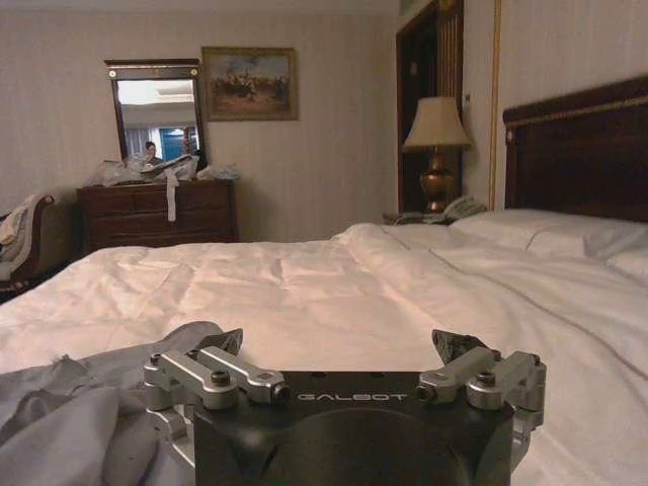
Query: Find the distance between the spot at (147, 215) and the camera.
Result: Approximately 3.14 m
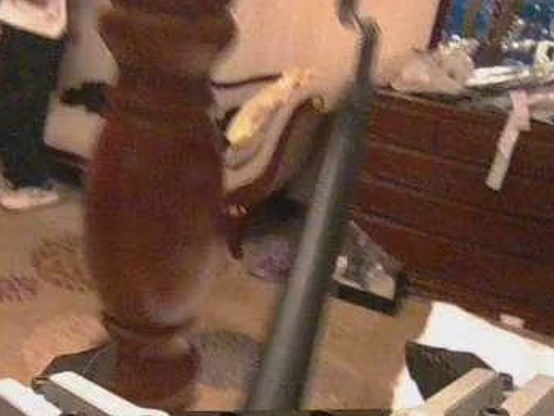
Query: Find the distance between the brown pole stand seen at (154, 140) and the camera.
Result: Approximately 0.32 m
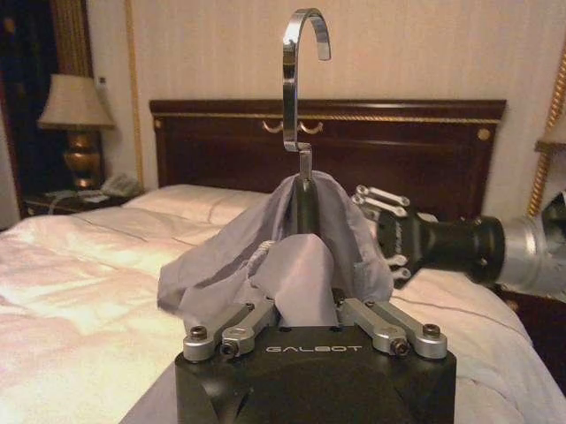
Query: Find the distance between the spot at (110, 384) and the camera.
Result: Approximately 0.63 m
